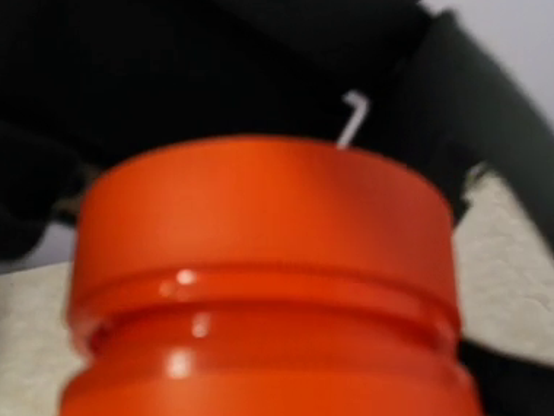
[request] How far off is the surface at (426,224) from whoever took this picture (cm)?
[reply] That's 8.3 centimeters.
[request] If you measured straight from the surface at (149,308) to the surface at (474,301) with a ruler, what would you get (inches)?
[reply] They're about 19.9 inches apart.
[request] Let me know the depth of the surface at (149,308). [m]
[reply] 0.074 meters from the camera.
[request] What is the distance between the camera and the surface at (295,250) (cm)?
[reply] It's about 7.2 centimeters away.
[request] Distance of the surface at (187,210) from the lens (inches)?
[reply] 3.0 inches.
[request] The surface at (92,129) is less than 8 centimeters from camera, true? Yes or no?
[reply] no
